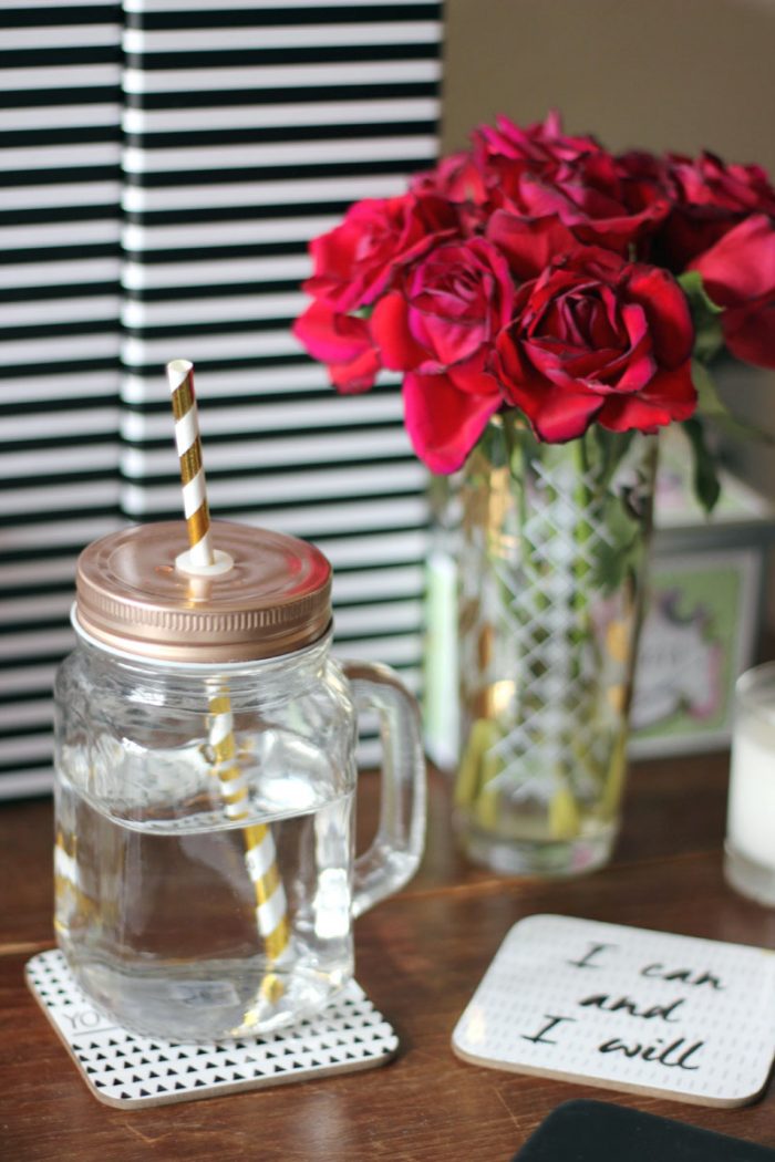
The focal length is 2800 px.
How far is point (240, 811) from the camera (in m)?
0.820
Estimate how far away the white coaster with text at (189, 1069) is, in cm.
81.9
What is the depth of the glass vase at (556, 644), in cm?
91.5
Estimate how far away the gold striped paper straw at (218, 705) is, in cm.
81.2
